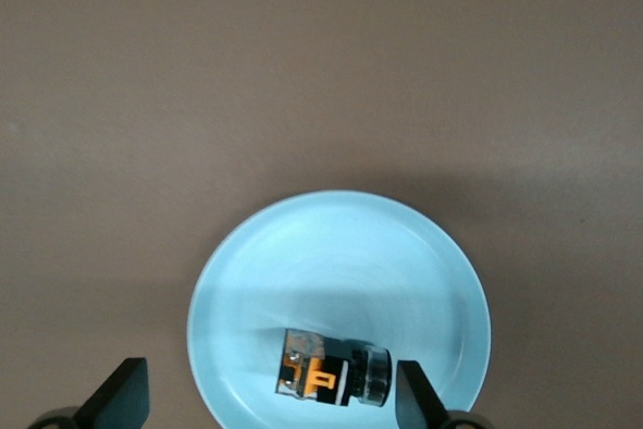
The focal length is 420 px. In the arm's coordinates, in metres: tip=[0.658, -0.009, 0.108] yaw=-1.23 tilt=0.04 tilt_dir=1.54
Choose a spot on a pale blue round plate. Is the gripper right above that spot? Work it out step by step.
Pale blue round plate: pixel (273, 284)
Going straight down, the gripper lands at: (288, 306)
Gap right in the picture ~ -0.010 m
Gap up in the picture ~ 0.015 m
Picture right, in the arm's axes = (cos(yaw), sin(yaw)) = (cos(-1.23), sin(-1.23)) = (0.334, -0.942)
Picture up, in the arm's axes = (-sin(yaw), cos(yaw)) = (0.942, 0.334)
Move = gap right * picture right + gap up * picture up = -0.010 * (0.334, -0.942) + 0.015 * (0.942, 0.334) = (0.011, 0.014) m
New position = tip + move = (0.658, -0.009) + (0.011, 0.014) = (0.669, 0.005) m
Length of the move = sqrt(0.011**2 + 0.014**2) = 0.018 m
Lined up (within 0.02 m)? 0.018 < 0.02, so yes
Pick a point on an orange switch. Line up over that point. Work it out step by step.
Orange switch: pixel (333, 369)
Going straight down, the gripper lands at: (288, 306)
Gap right in the picture ~ 0.027 m
Gap up in the picture ~ -0.030 m
Picture right, in the arm's axes = (cos(yaw), sin(yaw)) = (cos(-1.23), sin(-1.23)) = (0.334, -0.942)
Picture up, in the arm's axes = (-sin(yaw), cos(yaw)) = (0.942, 0.334)
Move = gap right * picture right + gap up * picture up = 0.027 * (0.334, -0.942) + (-0.030) * (0.942, 0.334) = (-0.019, -0.035) m
New position = tip + move = (0.658, -0.009) + (-0.019, -0.035) = (0.639, -0.044) m
Length of the move = sqrt((-0.019)**2 + (-0.035)**2) = 0.040 m
Lined up before moving (within 0.02 m)? 0.040 >= 0.02, so no
